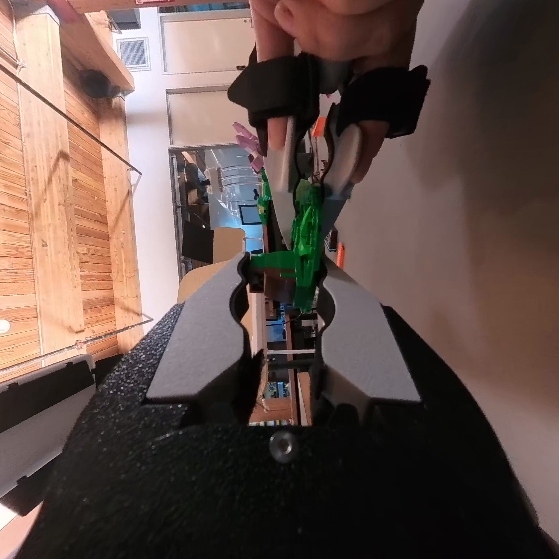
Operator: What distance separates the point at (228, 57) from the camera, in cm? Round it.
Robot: Somewhere near 405 cm.
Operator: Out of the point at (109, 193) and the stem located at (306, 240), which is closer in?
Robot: The stem located at (306, 240) is in front.
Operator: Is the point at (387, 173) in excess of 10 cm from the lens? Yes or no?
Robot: Yes
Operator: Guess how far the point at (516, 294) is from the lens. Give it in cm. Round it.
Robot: The camera is 12 cm from the point at (516, 294).
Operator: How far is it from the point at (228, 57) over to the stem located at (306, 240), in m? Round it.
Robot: About 5.46 m apart.
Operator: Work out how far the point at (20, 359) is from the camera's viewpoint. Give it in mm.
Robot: It's 2434 mm away.
